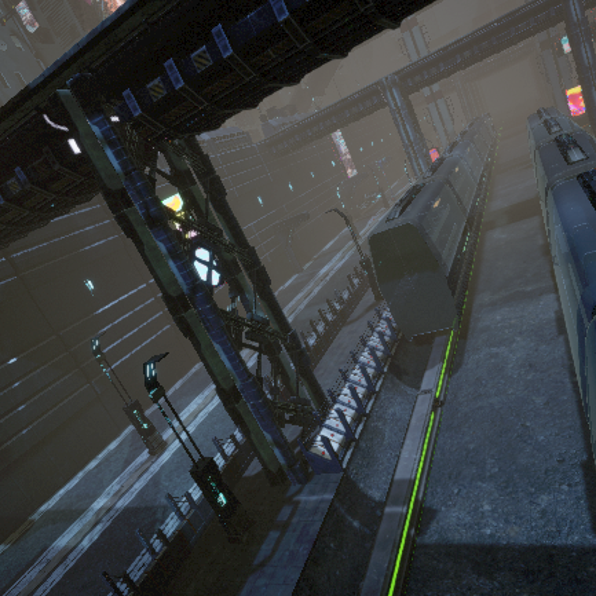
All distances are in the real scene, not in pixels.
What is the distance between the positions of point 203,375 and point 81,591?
13237 millimetres

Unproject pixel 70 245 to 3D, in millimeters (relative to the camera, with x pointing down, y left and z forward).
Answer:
(-2765, 11497, 23953)

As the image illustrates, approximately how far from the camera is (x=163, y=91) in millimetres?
9495

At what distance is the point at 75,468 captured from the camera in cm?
2190

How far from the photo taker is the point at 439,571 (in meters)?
9.98

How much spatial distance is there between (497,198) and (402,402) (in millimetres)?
28560

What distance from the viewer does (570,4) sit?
27.2 m

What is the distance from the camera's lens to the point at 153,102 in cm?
972

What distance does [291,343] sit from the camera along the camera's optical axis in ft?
46.7

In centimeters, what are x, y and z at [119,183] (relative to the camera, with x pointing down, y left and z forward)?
(-287, 437, 1138)

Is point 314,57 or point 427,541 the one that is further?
point 427,541

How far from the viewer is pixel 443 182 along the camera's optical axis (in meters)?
22.8

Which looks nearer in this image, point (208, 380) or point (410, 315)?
point (410, 315)

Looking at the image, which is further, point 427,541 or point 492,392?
point 492,392

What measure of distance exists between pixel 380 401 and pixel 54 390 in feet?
50.1

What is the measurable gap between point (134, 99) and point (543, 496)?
515 inches

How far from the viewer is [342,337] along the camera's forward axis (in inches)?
864

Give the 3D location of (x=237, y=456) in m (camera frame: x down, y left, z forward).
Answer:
(5.25, 1.92, 15.28)

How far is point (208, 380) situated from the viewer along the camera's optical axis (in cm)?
2519

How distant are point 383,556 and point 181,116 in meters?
11.0

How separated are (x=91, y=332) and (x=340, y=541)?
17444mm

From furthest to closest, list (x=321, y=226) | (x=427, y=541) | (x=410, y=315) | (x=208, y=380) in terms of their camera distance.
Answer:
(x=321, y=226) → (x=208, y=380) → (x=410, y=315) → (x=427, y=541)

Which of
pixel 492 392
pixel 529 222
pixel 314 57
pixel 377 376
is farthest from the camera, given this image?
pixel 529 222
